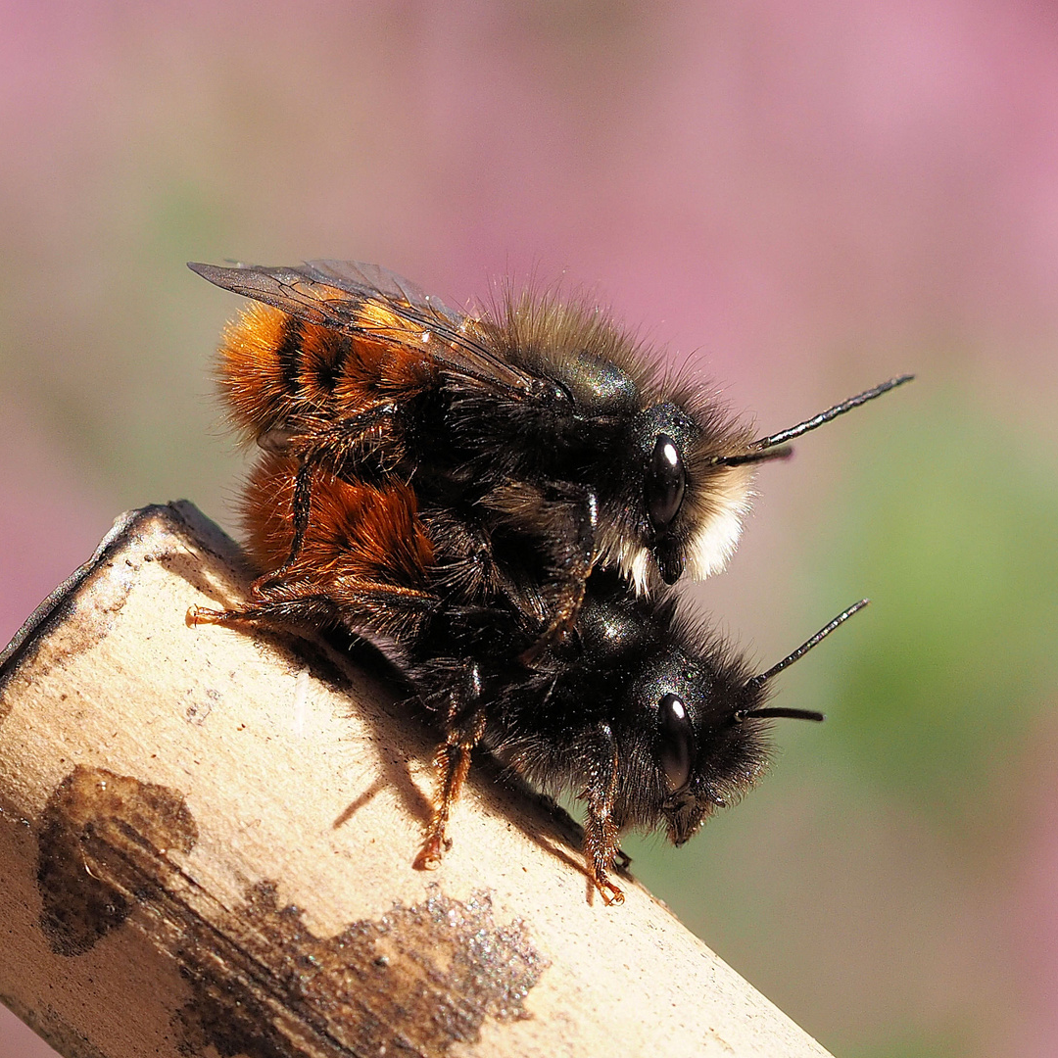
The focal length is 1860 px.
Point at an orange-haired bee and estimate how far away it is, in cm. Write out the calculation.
Pixel: (494, 433)
Edges: (224, 340), (739, 516)
Size in pixels = √((739 - 224)² + (516 - 340)²) = 544 px
True size ≈ 1.1 cm
Distance = focal length · true size / size in pixels = 1860 · 1.1 / 544 = 3.8 cm
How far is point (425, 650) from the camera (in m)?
0.037
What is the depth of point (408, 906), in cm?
2.9
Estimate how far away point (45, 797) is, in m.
0.029
